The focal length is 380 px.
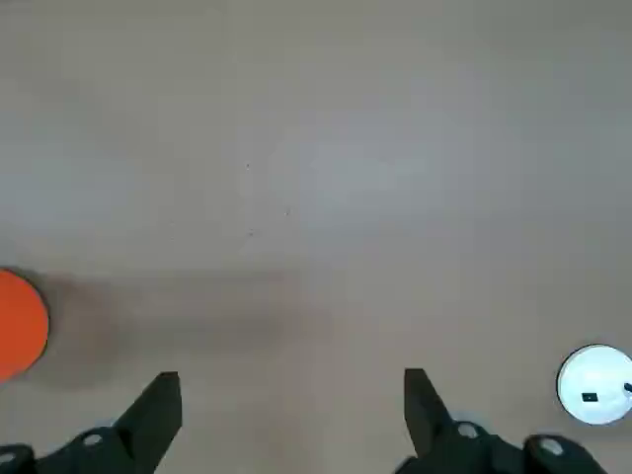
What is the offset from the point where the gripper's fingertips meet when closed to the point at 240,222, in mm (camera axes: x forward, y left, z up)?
(472, 117, 81)

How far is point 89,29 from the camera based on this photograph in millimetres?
601

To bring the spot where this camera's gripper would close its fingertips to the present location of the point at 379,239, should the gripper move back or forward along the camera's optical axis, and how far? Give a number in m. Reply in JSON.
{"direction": "forward", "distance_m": 0.478}

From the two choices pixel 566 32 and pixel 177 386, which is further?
pixel 566 32

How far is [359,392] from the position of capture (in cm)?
65.1

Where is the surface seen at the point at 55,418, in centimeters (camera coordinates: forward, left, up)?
(64.1, 44.2, -30.4)

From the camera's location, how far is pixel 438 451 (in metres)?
0.088

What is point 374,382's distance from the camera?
65.0 centimetres

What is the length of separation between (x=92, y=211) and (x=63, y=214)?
47 mm

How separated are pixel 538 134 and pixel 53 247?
32.29 inches

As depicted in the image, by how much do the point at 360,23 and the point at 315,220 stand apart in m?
0.325

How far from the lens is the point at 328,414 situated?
652mm

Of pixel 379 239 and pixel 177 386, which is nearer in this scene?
pixel 177 386

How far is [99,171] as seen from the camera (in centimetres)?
61.6

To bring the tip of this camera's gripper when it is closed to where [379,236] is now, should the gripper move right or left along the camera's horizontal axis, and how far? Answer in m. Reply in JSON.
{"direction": "right", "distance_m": 0.112}

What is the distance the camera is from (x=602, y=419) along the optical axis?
0.658m

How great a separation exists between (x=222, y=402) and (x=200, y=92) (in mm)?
516

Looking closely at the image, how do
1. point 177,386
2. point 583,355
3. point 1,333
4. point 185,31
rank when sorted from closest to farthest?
point 177,386 → point 1,333 → point 185,31 → point 583,355

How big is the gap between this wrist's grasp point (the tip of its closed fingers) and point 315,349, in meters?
0.506

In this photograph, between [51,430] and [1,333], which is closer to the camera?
[1,333]

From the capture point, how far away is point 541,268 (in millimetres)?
643

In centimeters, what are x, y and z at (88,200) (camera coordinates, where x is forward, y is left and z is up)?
(61.9, 37.3, 6.2)

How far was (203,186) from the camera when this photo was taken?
62.2 centimetres

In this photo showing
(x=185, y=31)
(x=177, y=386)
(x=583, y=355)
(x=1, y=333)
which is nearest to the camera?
(x=177, y=386)

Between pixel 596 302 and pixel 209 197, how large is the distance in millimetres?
678

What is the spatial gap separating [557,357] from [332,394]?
39.3cm

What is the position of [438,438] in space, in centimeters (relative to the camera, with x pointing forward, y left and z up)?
(9.5, -3.0, -5.0)
